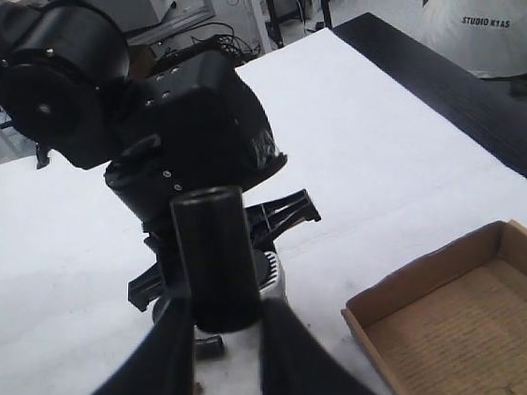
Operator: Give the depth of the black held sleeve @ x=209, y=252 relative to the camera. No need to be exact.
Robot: about 11 centimetres
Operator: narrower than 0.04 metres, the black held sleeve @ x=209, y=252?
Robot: yes
